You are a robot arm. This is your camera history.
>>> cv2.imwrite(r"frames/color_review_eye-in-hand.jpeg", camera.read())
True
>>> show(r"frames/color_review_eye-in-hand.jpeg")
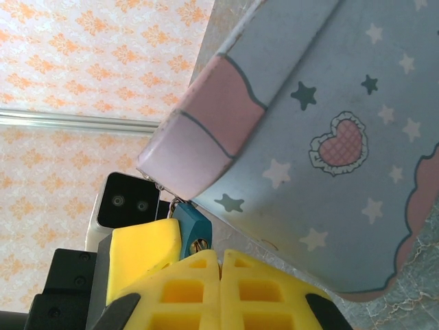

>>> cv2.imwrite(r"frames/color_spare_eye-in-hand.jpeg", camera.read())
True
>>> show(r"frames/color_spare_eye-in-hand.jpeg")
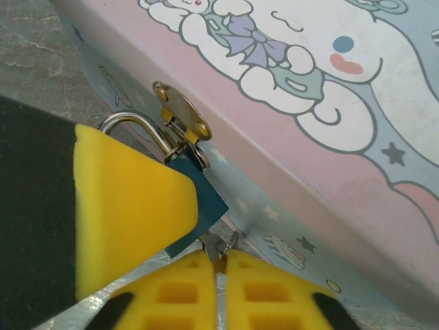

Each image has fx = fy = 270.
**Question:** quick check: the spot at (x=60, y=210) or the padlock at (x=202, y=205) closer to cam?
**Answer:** spot at (x=60, y=210)

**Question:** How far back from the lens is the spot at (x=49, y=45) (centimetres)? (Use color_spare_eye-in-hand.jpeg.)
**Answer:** 21.7

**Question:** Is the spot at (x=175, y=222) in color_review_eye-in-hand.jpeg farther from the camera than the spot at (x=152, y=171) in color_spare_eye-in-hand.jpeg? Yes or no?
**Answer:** Yes.

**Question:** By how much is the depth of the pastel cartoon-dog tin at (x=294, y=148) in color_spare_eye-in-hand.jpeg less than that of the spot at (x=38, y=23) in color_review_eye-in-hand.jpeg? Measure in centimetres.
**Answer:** 45.1

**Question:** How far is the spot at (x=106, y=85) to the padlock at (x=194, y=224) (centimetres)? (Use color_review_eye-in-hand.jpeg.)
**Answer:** 69.9

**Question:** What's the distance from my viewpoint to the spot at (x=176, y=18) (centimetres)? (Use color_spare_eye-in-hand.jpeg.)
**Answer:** 7.9

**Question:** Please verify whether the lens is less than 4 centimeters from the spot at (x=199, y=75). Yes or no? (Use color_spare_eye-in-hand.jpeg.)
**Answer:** No.

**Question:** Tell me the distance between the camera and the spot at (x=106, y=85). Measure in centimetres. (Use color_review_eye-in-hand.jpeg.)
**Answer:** 70.0

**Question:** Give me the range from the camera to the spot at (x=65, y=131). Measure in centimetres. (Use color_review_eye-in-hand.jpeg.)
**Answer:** 80.4

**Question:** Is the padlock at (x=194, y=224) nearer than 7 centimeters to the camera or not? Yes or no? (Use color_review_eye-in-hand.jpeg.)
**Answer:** No.

